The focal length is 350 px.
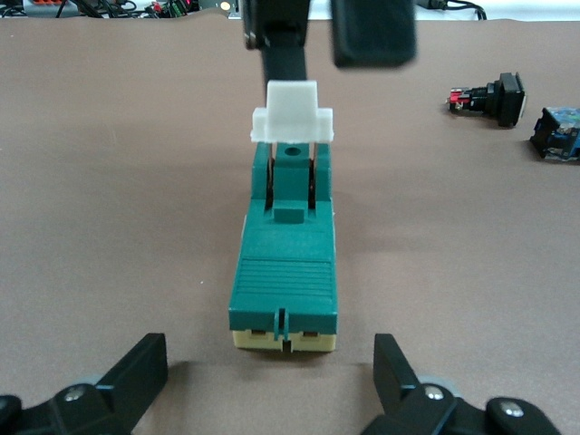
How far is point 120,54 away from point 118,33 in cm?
11.3

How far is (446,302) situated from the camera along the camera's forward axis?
172mm

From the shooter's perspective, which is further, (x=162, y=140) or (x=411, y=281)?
(x=162, y=140)

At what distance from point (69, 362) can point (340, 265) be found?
0.132 m

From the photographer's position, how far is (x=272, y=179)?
7.31 inches

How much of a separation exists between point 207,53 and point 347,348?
445 millimetres

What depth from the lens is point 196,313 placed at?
6.55 inches

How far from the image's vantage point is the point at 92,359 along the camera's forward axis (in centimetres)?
14.8

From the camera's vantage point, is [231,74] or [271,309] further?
[231,74]

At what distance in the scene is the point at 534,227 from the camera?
0.215m

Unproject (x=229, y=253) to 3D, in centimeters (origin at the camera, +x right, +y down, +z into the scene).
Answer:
(-3.5, 1.8, 19.6)

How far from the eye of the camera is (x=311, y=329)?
0.138 meters

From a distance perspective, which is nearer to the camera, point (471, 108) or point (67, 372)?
point (67, 372)

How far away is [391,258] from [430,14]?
0.702 metres

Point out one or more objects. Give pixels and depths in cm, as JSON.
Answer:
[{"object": "dark green rectangular load switch", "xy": [285, 258], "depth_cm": 15.3}]

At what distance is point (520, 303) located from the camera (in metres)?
0.173

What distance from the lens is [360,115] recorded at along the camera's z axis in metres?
0.331

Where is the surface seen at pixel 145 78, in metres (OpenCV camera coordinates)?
(-0.169, -0.164, 0.400)
